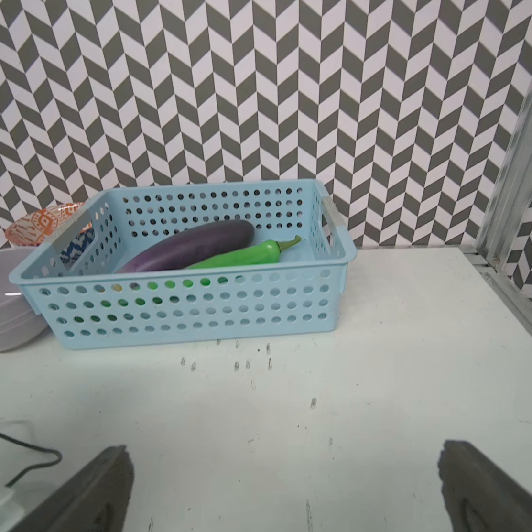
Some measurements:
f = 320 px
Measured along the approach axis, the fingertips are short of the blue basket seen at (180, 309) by 0.180 m.
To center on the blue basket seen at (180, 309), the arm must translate left.
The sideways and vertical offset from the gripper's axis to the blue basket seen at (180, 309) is 0.074 m to the left and 0.073 m down.
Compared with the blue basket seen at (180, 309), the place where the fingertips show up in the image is lower.
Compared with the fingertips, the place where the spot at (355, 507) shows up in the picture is lower.
